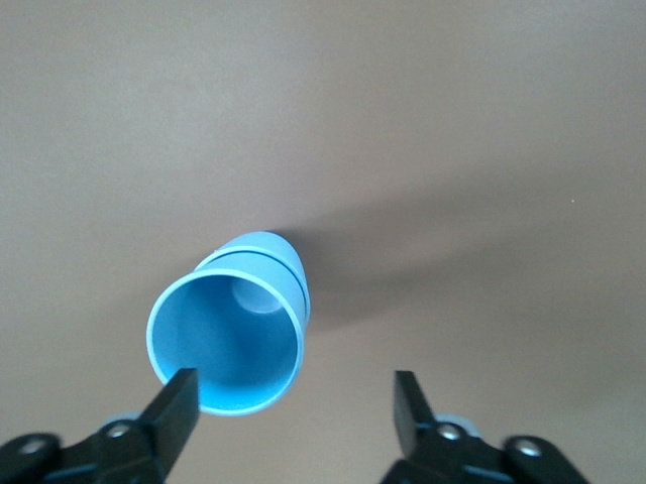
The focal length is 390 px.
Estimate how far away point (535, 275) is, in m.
0.358
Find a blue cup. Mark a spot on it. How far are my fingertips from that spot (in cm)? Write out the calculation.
Where the fingertips would meet: pixel (299, 385), depth: about 16.4 cm
Blue cup: pixel (207, 327), depth: about 25.8 cm
Ahead = object depth - fingertip depth = 25.8 - 16.4 = 9.4 cm
Right of the fingertips: about -6.7 cm
Down from the fingertips: about -0.4 cm
Straight-line distance = sqrt(ahead^2 + right^2 + down^2) = sqrt(9.4^2 + (-6.7)^2 + (-0.4)^2) = 11.6 cm
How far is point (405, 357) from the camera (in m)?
0.371
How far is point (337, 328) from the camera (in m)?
0.363
